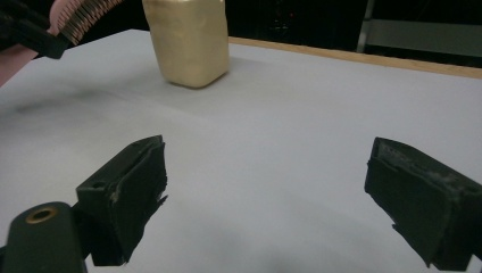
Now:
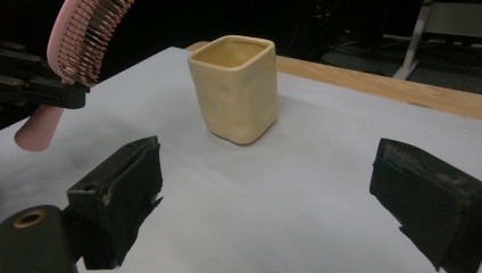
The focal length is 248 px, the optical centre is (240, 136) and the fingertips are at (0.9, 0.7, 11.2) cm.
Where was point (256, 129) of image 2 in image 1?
[208, 72]
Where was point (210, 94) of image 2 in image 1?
[165, 33]
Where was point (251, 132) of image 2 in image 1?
[203, 73]
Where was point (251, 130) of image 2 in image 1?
[203, 70]
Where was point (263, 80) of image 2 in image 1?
[212, 21]
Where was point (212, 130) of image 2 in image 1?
[167, 78]
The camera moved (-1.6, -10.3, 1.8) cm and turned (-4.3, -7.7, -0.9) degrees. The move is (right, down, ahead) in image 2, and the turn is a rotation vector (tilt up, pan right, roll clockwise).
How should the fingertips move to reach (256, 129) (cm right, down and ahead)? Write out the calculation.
In image 1: (208, 72)
Lens distortion: small
Without the rotation = (208, 72) rotated by (4.3, 7.7, 0.9) degrees = (242, 52)
Shift in y = 52 - 129 = -77 px
Pixels from centre = 52 - 136 = -84 px
Depth = (focal length * move down - pixels from centre * move ahead) / shift = (248 * (-10.3) - (-84) * 1.8) / (-77) = (-2554.4 - (-151.2)) / (-77) = -2403.2 / (-77) = 31.2 cm
Right of the camera = (x - centre x) * depth / focal length = (256 - 240) * 31.2 / 248 = 2.0 cm
Down from the camera = (y - centre y) * depth / focal length = (129 - 136) * 31.2 / 248 = -0.9 cm
From the fingertips = (right, down, depth) - fingertips = (2.0, -0.9, 31.2) - (0.9, 0.7, 11.2) = (1.1, -1.6, 20.0) cm
Between the fingers? no
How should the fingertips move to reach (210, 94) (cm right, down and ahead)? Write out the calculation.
In image 1: (165, 33)
Lens distortion: small
Without the rotation = (165, 33) rotated by (4.3, 7.7, 0.9) degrees = (200, 13)
Shift in y = 13 - 94 = -81 px
Pixels from centre = 13 - 136 = -123 px
Depth = (focal length * move down - pixels from centre * move ahead) / shift = (248 * (-10.3) - (-123) * 1.8) / (-81) = (-2554.4 - (-221.4)) / (-81) = -2333 / (-81) = 28.8 cm
Right of the camera = (x - centre x) * depth / focal length = (210 - 240) * 28.8 / 248 = -3.5 cm
Down from the camera = (y - centre y) * depth / focal length = (94 - 136) * 28.8 / 248 = -4.9 cm
From the fingertips = (right, down, depth) - fingertips = (-3.5, -4.9, 28.8) - (0.9, 0.7, 11.2) = (-4.4, -5.6, 17.6) cm
Between the fingers? no
